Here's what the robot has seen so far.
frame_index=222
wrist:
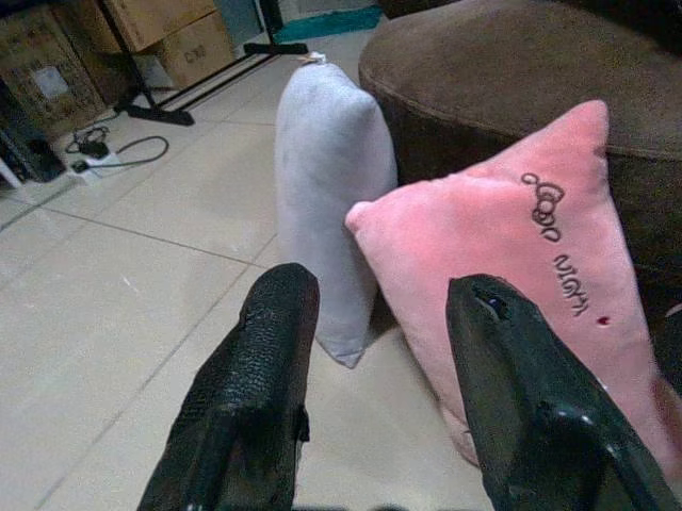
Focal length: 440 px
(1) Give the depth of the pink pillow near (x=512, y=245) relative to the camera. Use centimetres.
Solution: 37.3 cm
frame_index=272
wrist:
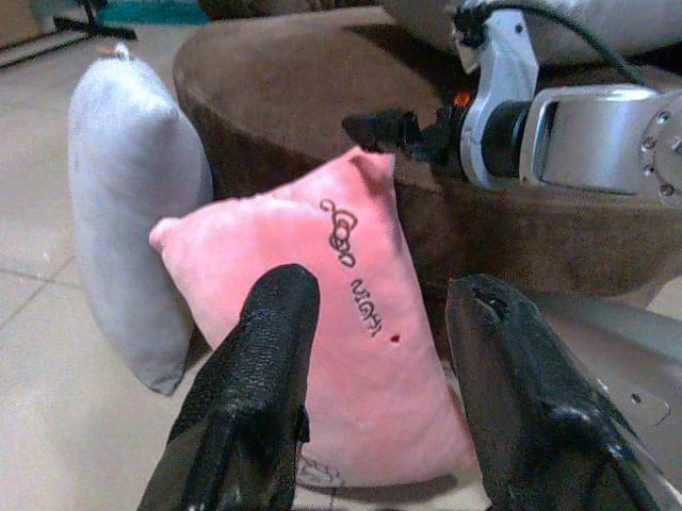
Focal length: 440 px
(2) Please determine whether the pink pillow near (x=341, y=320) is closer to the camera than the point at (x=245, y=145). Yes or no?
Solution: Yes
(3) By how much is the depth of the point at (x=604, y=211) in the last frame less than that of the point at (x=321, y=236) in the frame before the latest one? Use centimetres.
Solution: 16.7 cm
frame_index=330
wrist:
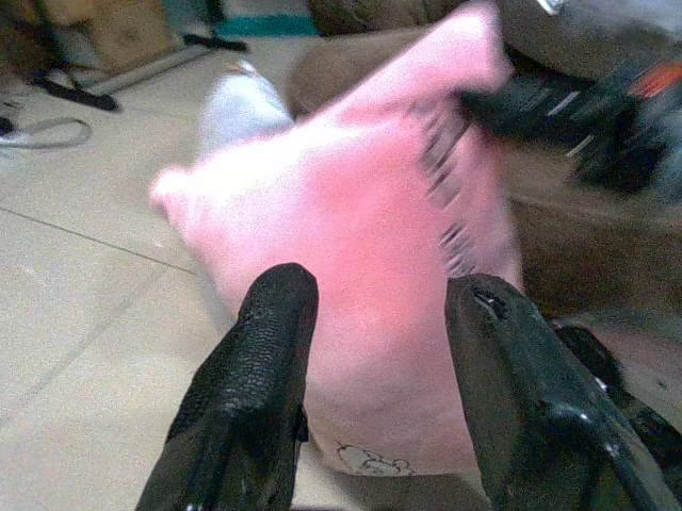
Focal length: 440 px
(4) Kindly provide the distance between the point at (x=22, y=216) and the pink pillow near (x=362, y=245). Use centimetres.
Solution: 102.0 cm
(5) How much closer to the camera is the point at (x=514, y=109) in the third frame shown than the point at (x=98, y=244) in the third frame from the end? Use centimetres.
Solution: 77.9 cm
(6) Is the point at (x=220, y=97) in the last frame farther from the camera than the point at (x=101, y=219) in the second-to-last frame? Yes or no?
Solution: Yes
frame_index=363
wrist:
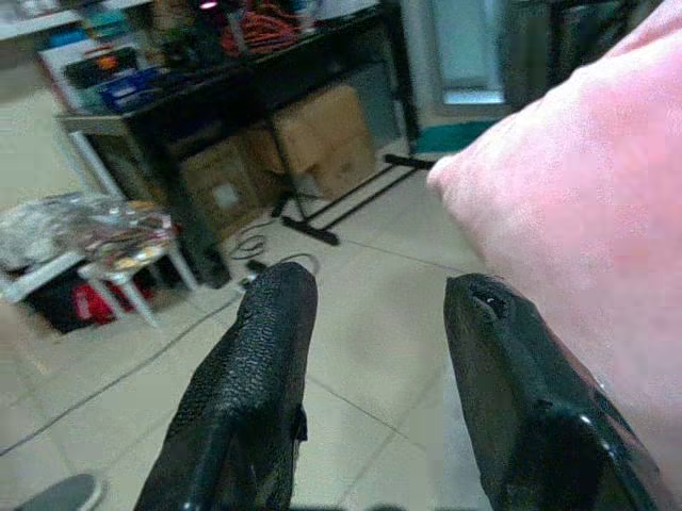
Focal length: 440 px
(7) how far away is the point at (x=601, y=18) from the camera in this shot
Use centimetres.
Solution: 98.2 cm
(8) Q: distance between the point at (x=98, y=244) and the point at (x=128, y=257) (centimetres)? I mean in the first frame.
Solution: 11.7 cm
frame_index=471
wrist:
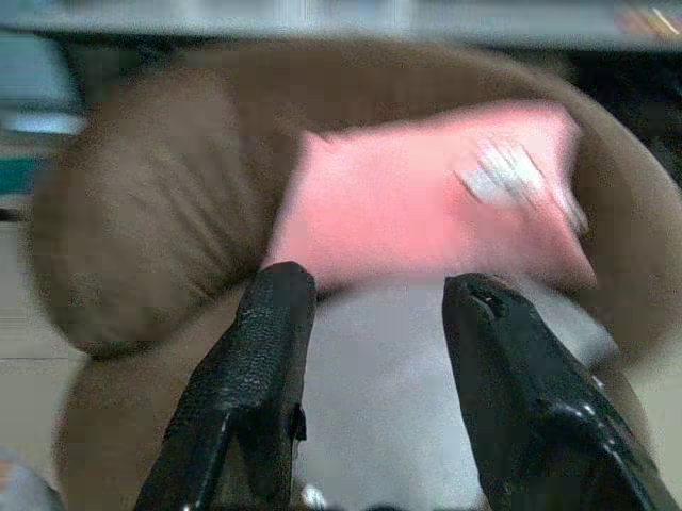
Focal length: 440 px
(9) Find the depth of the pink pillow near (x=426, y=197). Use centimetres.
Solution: 52.3 cm
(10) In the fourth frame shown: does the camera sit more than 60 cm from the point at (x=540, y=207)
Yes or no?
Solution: No
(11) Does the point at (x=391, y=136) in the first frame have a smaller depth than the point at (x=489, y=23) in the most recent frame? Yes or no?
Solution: Yes
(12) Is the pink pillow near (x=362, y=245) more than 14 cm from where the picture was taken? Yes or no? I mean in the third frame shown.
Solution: Yes
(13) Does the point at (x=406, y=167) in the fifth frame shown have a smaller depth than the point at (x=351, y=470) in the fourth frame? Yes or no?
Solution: Yes
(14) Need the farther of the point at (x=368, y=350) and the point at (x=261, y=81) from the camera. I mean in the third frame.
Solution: The point at (x=261, y=81)
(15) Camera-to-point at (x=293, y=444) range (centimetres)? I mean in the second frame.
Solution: 7.2 cm
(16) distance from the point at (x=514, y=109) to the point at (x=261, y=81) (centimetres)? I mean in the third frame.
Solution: 42.6 cm
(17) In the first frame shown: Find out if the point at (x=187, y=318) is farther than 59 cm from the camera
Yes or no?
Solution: Yes
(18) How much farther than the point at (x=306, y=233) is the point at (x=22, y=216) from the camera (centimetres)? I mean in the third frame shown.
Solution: 66.9 cm
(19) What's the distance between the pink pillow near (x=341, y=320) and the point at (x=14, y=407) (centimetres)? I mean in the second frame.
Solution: 51.5 cm
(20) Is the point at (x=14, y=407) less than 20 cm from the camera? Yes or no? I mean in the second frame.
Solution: No
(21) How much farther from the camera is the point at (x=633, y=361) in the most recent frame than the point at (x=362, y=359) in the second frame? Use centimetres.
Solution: 14.5 cm
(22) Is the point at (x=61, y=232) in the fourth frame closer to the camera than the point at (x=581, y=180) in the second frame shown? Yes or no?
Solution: No
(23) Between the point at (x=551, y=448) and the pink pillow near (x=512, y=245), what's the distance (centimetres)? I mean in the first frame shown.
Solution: 33.5 cm
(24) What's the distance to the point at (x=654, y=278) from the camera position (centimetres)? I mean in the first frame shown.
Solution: 43.9 cm
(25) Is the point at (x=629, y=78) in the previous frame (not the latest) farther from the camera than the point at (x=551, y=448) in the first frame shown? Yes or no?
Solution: Yes
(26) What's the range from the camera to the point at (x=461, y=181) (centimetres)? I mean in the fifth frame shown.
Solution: 50.6 cm
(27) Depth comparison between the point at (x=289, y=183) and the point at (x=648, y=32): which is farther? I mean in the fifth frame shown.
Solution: The point at (x=648, y=32)
